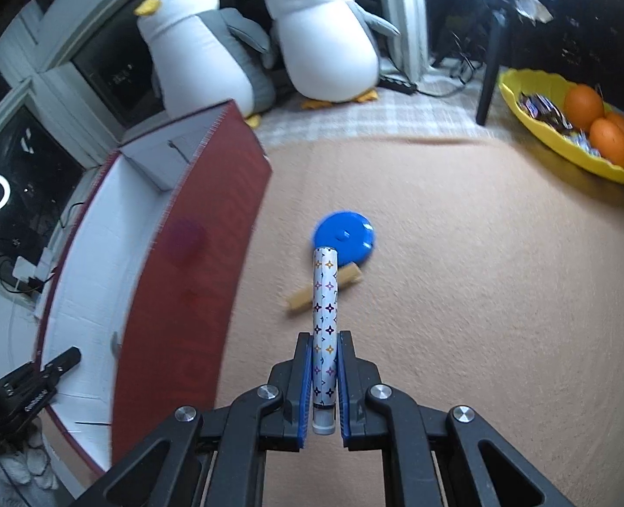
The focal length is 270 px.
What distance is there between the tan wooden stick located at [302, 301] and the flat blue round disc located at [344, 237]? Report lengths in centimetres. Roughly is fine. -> about 6 cm
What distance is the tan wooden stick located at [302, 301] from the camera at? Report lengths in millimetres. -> about 201 mm
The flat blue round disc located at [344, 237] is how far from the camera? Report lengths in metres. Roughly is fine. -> about 0.21 m
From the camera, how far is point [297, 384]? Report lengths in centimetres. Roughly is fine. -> about 8 cm
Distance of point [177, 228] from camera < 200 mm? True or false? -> true
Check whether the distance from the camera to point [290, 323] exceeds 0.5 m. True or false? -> false
